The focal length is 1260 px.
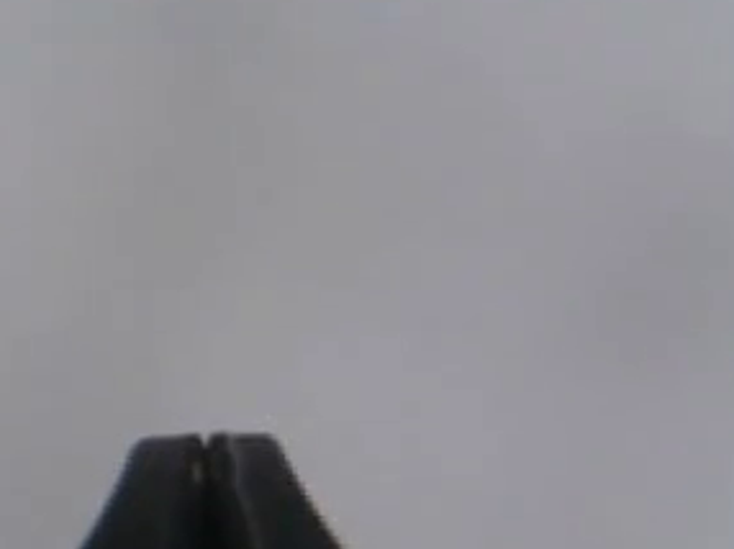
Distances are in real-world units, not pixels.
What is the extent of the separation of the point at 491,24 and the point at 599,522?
26.0 cm

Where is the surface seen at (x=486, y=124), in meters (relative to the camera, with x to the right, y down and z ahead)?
(0.054, -0.069, 0.586)

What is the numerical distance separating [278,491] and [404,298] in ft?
1.67

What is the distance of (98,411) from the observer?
1.988 ft

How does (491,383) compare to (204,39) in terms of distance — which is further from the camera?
(491,383)

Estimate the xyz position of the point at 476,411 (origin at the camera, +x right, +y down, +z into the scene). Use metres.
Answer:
(0.052, 0.066, 0.635)

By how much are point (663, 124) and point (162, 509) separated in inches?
20.77

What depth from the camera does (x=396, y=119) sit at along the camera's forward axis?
578mm

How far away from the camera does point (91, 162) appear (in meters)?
0.56

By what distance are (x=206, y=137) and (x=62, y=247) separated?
0.09m

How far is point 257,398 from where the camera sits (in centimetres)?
61.6

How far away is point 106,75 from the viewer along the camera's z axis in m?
0.55

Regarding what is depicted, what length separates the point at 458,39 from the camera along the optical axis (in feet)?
1.87

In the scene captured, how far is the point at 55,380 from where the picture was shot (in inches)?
23.51

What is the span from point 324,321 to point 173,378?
0.255 feet

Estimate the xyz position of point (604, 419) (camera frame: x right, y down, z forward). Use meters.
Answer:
(0.114, 0.070, 0.647)

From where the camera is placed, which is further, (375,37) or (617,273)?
(617,273)

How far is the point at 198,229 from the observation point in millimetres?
582

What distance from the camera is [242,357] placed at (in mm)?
607

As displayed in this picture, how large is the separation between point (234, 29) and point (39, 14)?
86 millimetres
